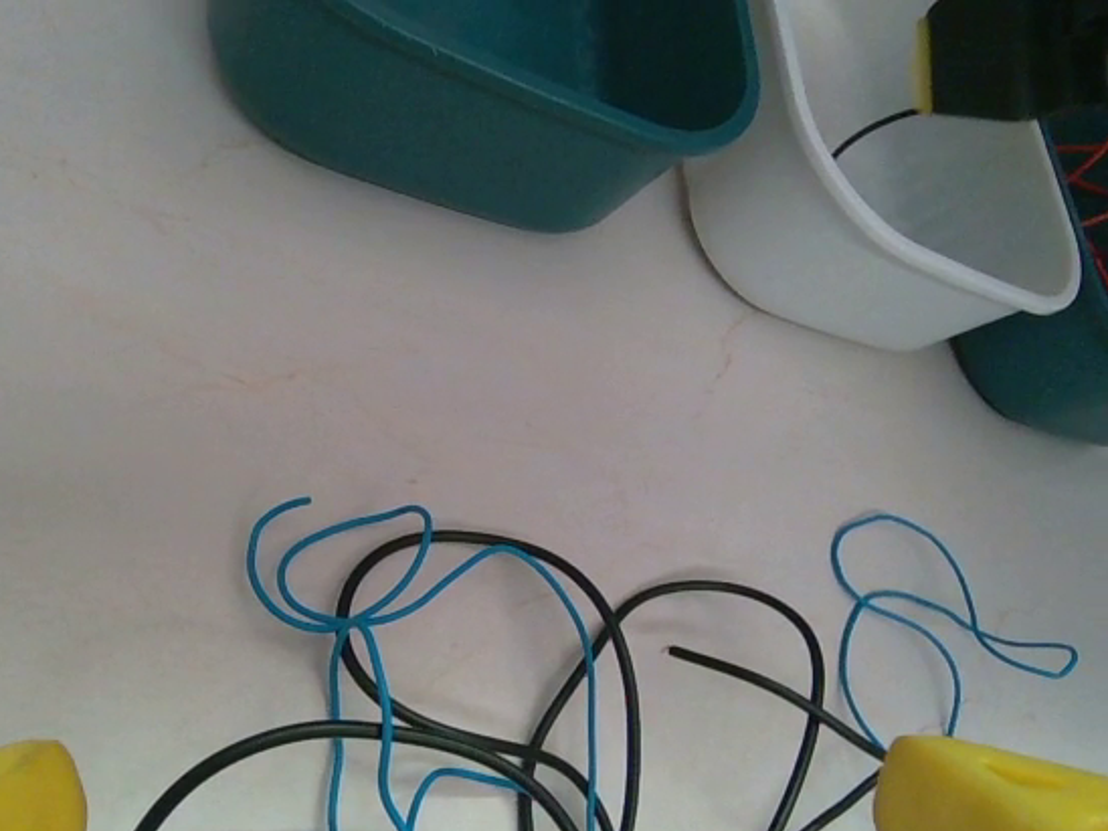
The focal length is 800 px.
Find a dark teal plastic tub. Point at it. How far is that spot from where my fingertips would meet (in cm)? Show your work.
Where the fingertips would meet: at (477, 780), depth ≈ 9.4 cm
Dark teal plastic tub: at (518, 112), depth ≈ 20.2 cm
Forward = object depth - fingertip depth = 20.2 - 9.4 = 10.8 cm
Right of the fingertips ≈ 1.2 cm
Down from the fingertips ≈ -13.0 cm
Straight-line distance = √(forward² + right² + down²) = √(10.8² + 1.2² + (-13.0)²) = 16.9 cm
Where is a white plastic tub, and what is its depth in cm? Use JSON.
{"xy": [860, 261], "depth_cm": 26.8}
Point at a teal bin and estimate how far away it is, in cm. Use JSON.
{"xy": [1040, 368], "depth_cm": 33.8}
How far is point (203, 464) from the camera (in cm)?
19.1
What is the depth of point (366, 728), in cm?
17.7
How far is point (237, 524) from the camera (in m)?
0.191
